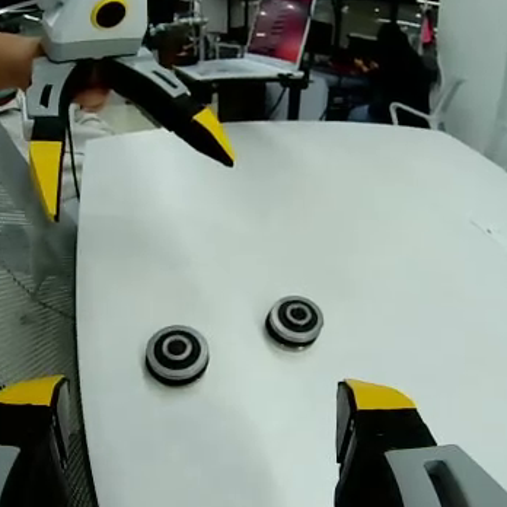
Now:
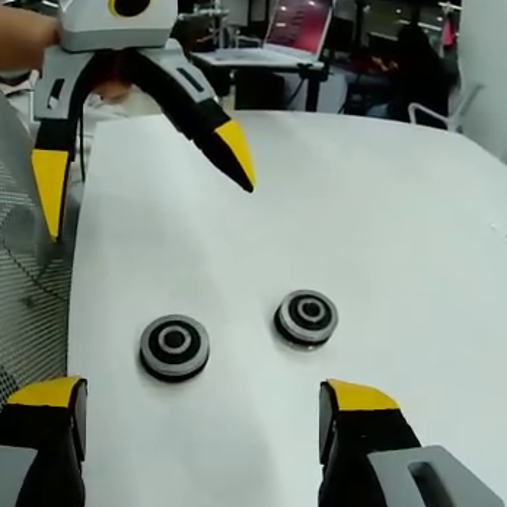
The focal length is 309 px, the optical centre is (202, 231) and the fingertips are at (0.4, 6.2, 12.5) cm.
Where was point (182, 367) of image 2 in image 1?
[185, 371]
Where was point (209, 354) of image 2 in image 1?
[208, 359]
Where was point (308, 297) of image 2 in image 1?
[295, 303]
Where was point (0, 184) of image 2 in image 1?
out of view
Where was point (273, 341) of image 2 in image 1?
[265, 344]
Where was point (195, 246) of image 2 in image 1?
[188, 258]
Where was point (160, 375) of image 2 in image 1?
[166, 379]
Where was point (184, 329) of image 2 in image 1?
[185, 338]
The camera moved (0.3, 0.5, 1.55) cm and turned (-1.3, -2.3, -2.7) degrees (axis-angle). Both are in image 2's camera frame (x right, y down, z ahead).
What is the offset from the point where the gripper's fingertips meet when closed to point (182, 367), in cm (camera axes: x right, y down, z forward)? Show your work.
Same point in image 1: (185, 371)
Lens distortion: too large to triangulate
Depth ≈ 16.2 cm
Right of the camera ≈ -1.1 cm
Down from the camera ≈ 7.7 cm
From the fingertips = (right, down, depth) - fingertips = (-1.1, 7.7, 16.2) - (0.4, 6.2, 12.5) = (-1.5, 1.5, 3.7) cm
If I closed now, would that point be between the fingertips? no
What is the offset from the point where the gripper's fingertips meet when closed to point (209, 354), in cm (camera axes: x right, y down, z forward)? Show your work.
Same point in image 1: (208, 359)
Lens distortion: small
With the camera's turn undone = (208, 359) rotated by (1.3, 2.3, 2.7) degrees = (214, 351)
Parallax in x = 214 - 209 = 5 px, too small to triangulate
Depth ≈ 17.5 cm
Right of the camera ≈ 0.4 cm
Down from the camera ≈ 7.4 cm
From the fingertips = (right, down, depth) - fingertips = (0.4, 7.4, 17.5) - (0.4, 6.2, 12.5) = (0.0, 1.2, 5.0) cm
If I closed now, would that point be between the fingertips? no
